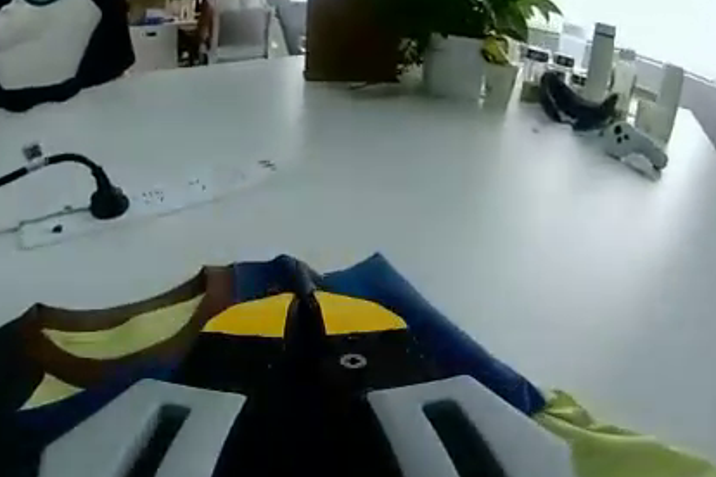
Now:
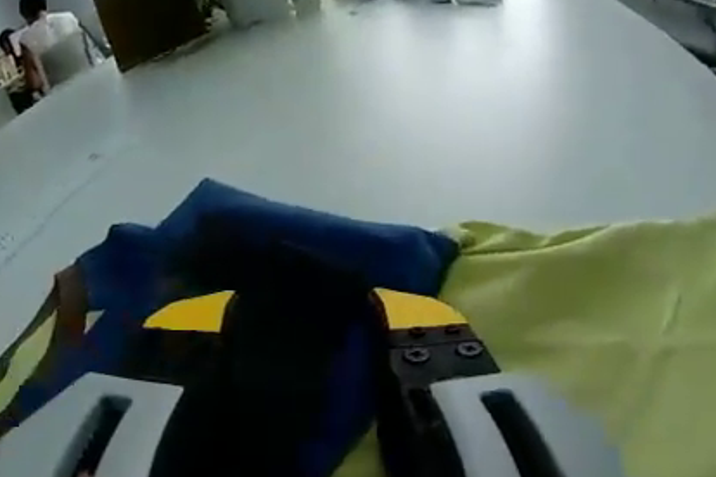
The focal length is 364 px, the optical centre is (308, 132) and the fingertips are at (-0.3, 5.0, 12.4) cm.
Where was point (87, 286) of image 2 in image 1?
[236, 293]
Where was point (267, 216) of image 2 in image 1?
[416, 309]
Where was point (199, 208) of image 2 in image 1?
[367, 282]
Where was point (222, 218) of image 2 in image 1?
[386, 301]
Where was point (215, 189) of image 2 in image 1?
[384, 269]
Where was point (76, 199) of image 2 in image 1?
[241, 198]
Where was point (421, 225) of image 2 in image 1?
[528, 377]
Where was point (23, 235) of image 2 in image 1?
[175, 203]
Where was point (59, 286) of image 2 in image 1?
[206, 280]
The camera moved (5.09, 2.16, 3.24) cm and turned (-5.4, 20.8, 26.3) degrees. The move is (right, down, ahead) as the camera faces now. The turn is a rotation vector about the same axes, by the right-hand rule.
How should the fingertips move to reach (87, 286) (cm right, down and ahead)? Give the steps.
Match in image 1: (236, 293)
Lens distortion: too large to triangulate
Depth by eye ≈ 15.8 cm
Right of the camera ≈ -12.0 cm
Down from the camera ≈ 8.4 cm
Offset = (right, down, depth) - fingertips = (-12.0, 8.4, 15.8) - (-0.3, 5.0, 12.4) = (-11.7, 3.4, 3.4) cm
Between the fingers? no
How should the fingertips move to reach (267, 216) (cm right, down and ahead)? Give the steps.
Match in image 1: (416, 309)
Lens distortion: too large to triangulate
Depth by eye ≈ 17.0 cm
Right of the camera = (x - centre x) * depth / focal length = (267 - 308) * 17.0 / 364 = -1.9 cm
Down from the camera = (y - centre y) * depth / focal length = (216 - 132) * 17.0 / 364 = 3.9 cm
Offset = (right, down, depth) - fingertips = (-1.9, 3.9, 17.0) - (-0.3, 5.0, 12.4) = (-1.6, -1.1, 4.6) cm
Between the fingers? no
